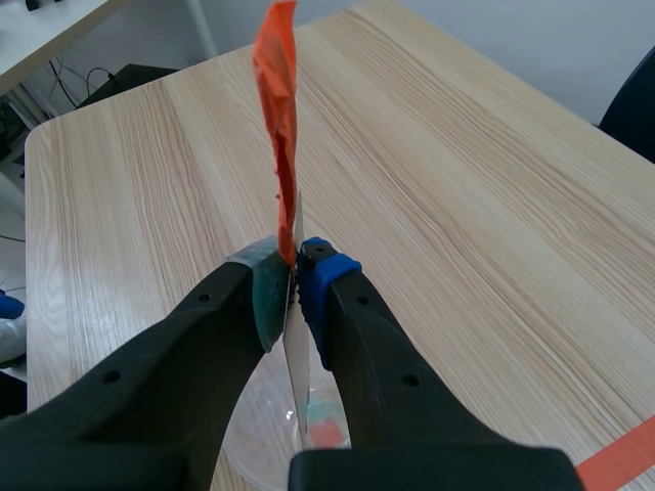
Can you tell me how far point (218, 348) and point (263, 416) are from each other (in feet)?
0.784

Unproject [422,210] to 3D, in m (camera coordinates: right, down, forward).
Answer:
(0.087, -0.033, 0.396)

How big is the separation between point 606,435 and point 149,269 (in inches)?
15.66

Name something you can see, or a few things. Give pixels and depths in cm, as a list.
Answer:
- plate (262,420): 29.6 cm

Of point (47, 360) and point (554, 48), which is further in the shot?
point (554, 48)

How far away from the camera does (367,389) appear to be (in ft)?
0.222

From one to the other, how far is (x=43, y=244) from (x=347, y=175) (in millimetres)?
334

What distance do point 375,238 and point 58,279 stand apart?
1.037 feet

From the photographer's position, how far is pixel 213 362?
0.275 ft

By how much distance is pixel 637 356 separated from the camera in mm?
290

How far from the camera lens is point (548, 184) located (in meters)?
0.396

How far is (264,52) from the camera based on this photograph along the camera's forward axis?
8.2 cm

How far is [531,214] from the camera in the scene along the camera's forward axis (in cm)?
37.7

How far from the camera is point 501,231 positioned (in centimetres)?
36.9

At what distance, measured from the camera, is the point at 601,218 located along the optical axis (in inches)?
14.33

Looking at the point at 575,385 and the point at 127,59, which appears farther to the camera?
the point at 127,59

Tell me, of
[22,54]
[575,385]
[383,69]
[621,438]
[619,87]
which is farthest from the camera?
[619,87]

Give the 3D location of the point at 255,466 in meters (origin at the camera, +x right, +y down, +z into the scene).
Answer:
(-0.055, 0.157, 0.279)
